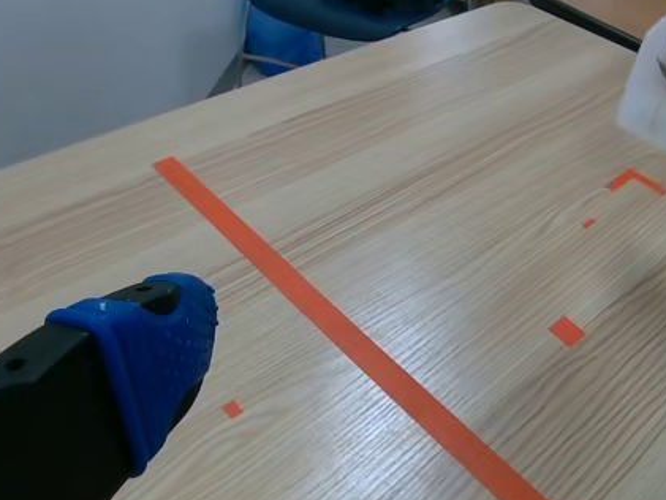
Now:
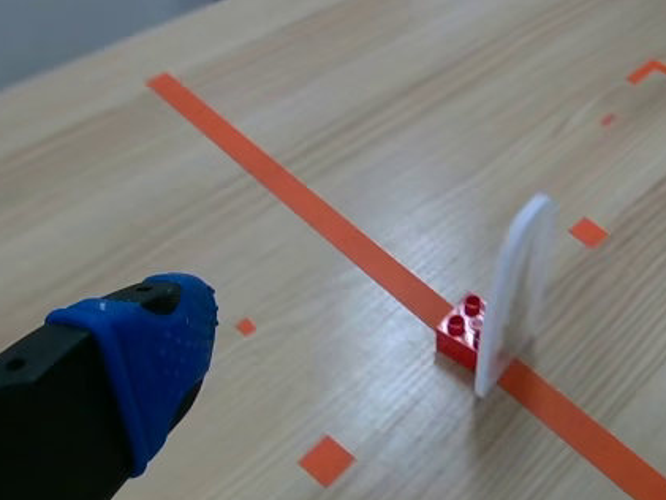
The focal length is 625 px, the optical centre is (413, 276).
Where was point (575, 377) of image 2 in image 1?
[550, 473]
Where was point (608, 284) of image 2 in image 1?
[584, 382]
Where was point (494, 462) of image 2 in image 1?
out of view
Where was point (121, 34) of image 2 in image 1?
[126, 108]
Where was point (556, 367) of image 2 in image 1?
[532, 463]
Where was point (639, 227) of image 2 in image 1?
[615, 327]
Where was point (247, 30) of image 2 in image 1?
[252, 121]
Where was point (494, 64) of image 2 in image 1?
[483, 165]
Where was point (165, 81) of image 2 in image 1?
[170, 164]
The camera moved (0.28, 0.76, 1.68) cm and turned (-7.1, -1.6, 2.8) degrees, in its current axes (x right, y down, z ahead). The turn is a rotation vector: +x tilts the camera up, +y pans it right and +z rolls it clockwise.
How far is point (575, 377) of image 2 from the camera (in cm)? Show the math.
Same point in image 1: (550, 473)
Lens distortion: small
Corrected for the turn = (550, 473) rotated by (7.1, 1.6, -2.8) degrees = (571, 385)
Parallax in y = 385 - 377 = 8 px, too small to triangulate
Depth ≈ 33.6 cm
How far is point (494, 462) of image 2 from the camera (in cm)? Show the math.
Same point in image 1: out of view, so can't triangulate
Depth ≈ 30.5 cm
